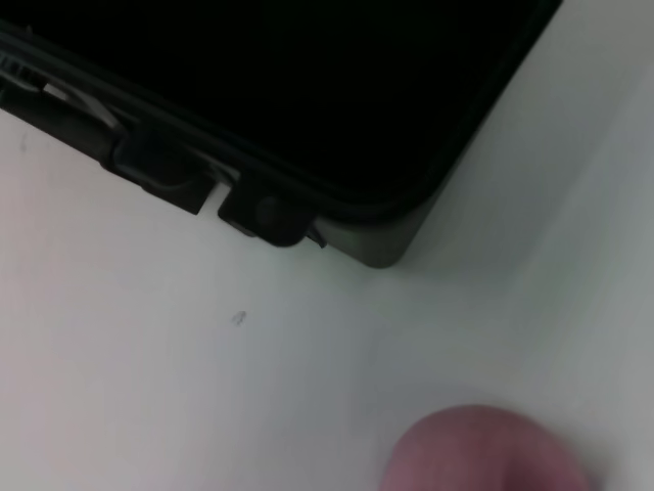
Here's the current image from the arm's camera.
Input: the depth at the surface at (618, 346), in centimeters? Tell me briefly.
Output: About 22.3 cm.
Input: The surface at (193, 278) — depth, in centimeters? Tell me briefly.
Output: 23.5 cm, roughly.
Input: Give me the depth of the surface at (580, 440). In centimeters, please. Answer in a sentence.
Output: That's 21.8 cm.
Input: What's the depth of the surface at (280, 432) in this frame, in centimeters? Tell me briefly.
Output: Estimated at 22.5 cm.
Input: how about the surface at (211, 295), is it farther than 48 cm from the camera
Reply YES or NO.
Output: NO
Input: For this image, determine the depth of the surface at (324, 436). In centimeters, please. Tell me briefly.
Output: Roughly 22.4 cm from the viewpoint.
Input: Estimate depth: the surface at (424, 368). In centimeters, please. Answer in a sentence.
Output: I'd estimate 22.5 cm.
